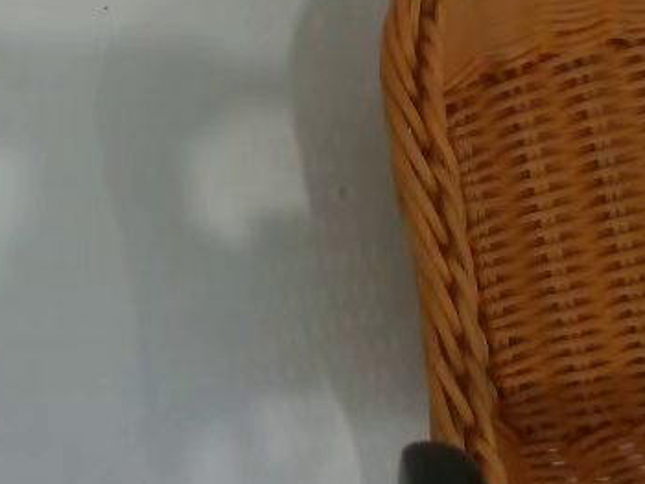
- please estimate depth for pixel 234,19
Measure in centimetres. Round it.
= 36
- Depth difference? pixel 137,192 vs. pixel 441,356. Measure in centimetres. Round it.
= 7
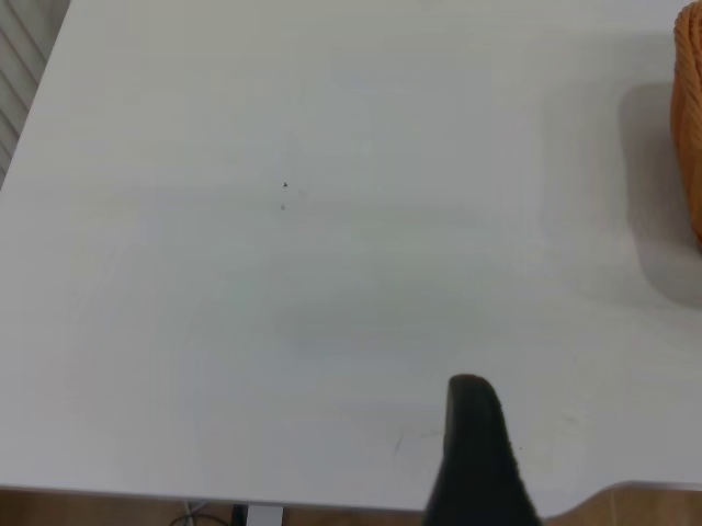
- please estimate depth for pixel 346,416
Measure in centimetres. Round it.
= 42
- Depth difference? pixel 261,168 vs. pixel 279,454. Measure in centimetres. Round it.
= 10
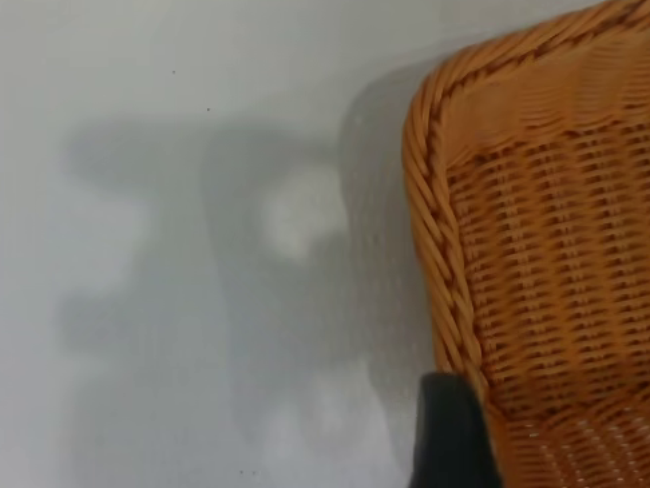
- please estimate depth for pixel 343,125
Measure in centimetres. Round it.
= 37
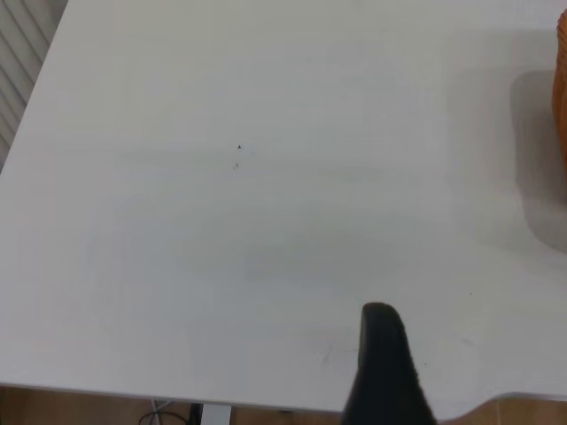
- please estimate depth for pixel 376,247
Measure in centimetres. Round it.
= 46
